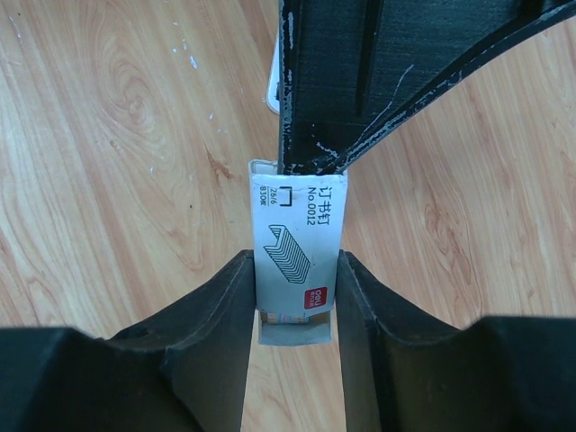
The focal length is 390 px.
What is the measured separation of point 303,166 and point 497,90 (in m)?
0.32

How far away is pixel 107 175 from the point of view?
244 mm

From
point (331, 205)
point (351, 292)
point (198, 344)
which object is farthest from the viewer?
point (331, 205)

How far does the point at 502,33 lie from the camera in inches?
3.64

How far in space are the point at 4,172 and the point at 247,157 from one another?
0.478 ft

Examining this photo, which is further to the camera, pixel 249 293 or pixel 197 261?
pixel 197 261

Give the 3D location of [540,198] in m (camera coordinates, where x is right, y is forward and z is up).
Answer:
(0.246, 0.368, 0.017)

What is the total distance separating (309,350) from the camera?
0.945 ft

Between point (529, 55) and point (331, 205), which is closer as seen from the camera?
point (331, 205)

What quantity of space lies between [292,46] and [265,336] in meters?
0.10

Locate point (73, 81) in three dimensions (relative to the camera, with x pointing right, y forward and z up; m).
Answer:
(-0.132, 0.238, 0.083)

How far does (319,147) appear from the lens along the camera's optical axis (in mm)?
117

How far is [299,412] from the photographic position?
285 mm

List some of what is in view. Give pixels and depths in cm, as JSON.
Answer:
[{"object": "staples", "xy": [298, 245], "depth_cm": 12.9}]

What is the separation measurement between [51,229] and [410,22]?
0.750ft

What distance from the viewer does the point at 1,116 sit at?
0.23 meters

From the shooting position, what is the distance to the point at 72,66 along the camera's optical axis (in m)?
0.24

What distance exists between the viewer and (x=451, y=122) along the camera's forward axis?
1.094 ft
